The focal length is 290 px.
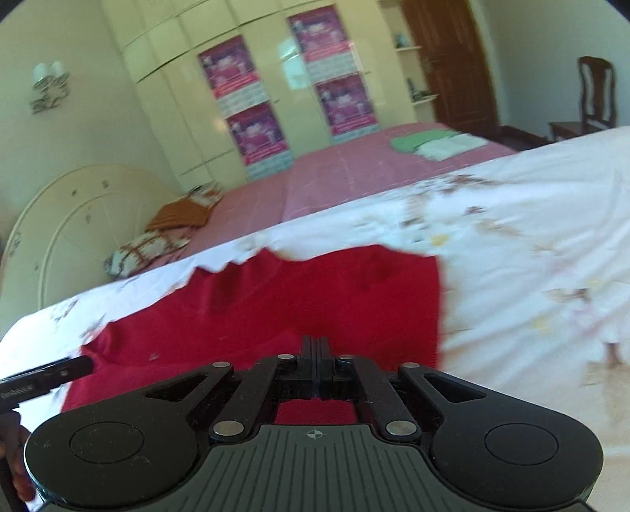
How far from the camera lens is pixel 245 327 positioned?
9.76 inches

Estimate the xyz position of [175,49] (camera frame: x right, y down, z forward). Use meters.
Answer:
(-1.109, -1.765, 1.618)

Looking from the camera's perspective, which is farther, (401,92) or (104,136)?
(401,92)

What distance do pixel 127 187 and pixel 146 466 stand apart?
77.96 inches

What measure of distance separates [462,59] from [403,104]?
1090 millimetres

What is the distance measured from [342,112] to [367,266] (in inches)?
87.65

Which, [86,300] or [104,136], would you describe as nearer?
[86,300]

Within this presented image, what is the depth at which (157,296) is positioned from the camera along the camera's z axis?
370mm

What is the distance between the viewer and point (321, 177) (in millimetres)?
1312

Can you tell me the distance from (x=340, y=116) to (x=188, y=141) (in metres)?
1.262

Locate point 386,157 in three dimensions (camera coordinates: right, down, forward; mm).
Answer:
(324, -529, 1244)

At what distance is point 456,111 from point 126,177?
299.1cm

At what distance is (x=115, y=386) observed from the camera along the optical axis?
230 mm

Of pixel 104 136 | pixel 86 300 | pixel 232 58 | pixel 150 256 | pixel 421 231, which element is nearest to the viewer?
pixel 421 231

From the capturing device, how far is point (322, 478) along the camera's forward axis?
0.043m

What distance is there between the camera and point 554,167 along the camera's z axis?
0.275 meters

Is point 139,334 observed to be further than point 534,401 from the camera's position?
Yes

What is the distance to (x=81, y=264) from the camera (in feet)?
3.516

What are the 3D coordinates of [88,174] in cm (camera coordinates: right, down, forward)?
(-125.7, -54.6, 119.5)

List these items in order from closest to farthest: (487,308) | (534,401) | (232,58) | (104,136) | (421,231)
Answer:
(534,401) < (487,308) < (421,231) < (104,136) < (232,58)

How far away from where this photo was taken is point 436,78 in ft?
7.316

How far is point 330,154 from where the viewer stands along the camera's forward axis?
1.595 metres

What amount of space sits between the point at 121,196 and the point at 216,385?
1.866 m
